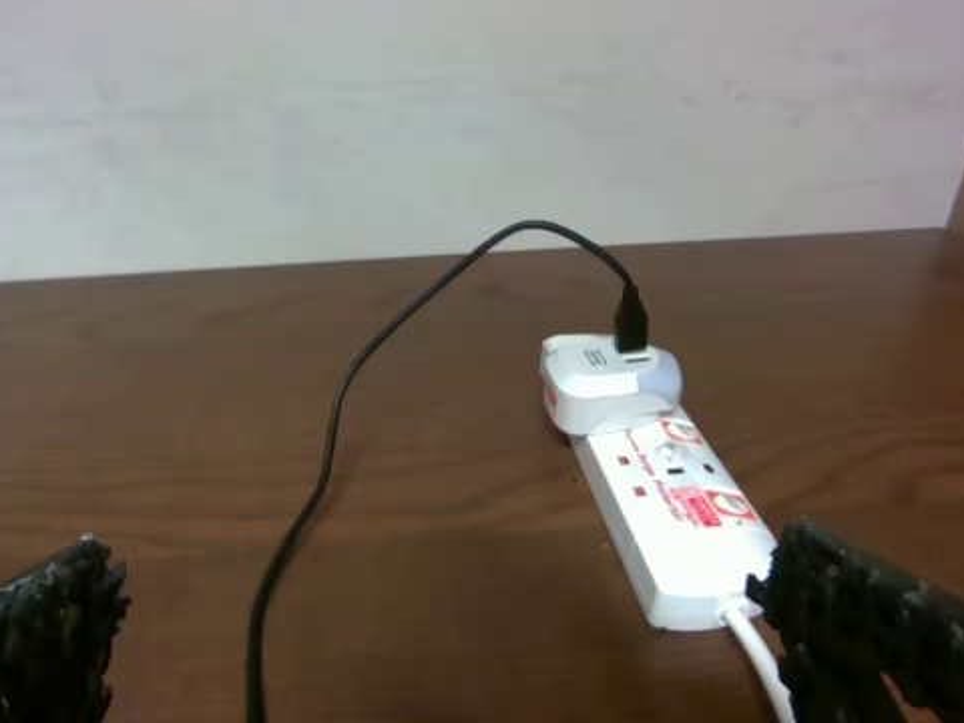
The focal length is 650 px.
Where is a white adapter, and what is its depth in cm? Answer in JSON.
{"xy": [695, 543], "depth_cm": 28.1}
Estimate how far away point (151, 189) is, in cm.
57.5
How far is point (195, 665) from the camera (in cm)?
26.8
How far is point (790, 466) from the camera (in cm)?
35.9
